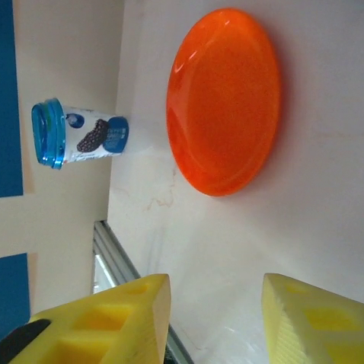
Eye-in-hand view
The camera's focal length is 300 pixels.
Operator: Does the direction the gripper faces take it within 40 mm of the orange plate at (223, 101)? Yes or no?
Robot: Yes
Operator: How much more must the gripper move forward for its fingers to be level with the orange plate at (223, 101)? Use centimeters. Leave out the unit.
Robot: 19.3
